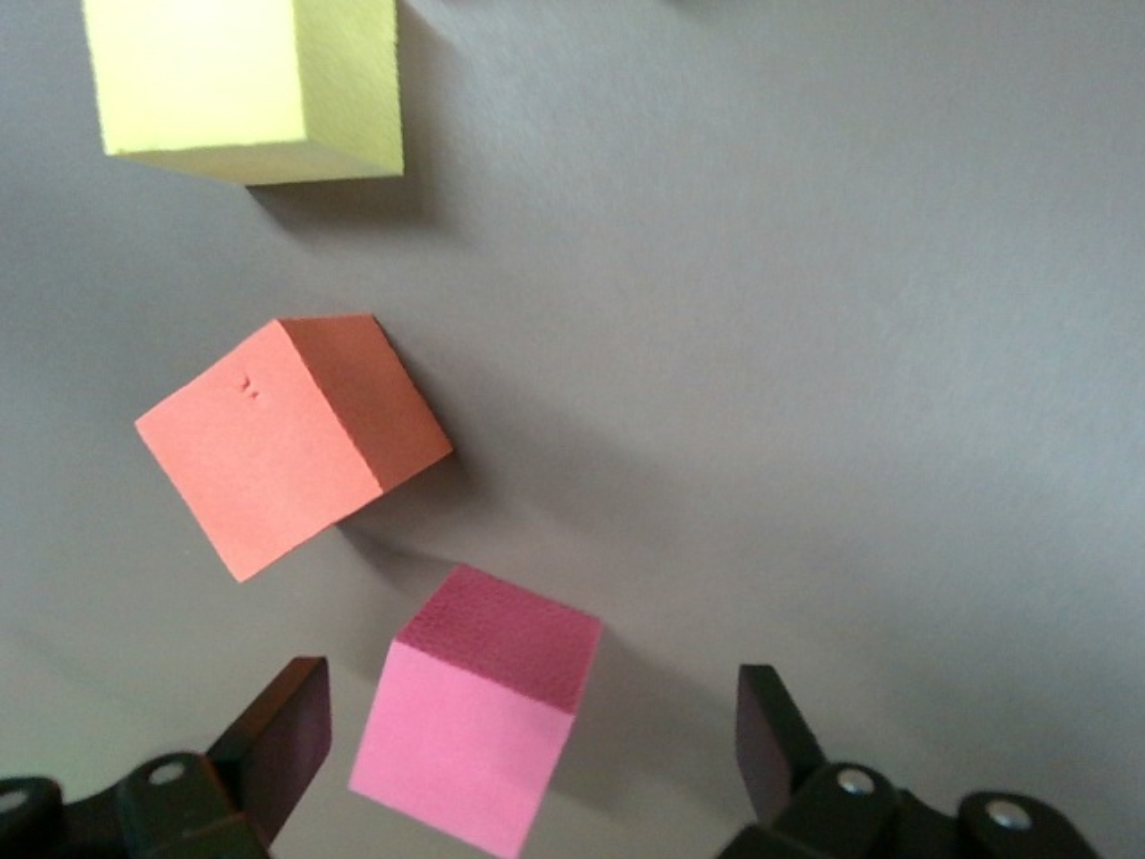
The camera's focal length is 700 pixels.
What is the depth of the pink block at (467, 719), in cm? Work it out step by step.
Real size ≈ 8.1 cm
Endpoints: (426, 821), (520, 589)
Size in the image = √((520 - 426)² + (821 - 589)²) = 250 px
Distance from the camera = focal length · real size / size in the image = 700 · 8.1 / 250 = 22.7 cm
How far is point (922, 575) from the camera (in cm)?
23.5
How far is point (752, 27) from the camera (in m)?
0.211
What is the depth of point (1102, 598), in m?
0.226
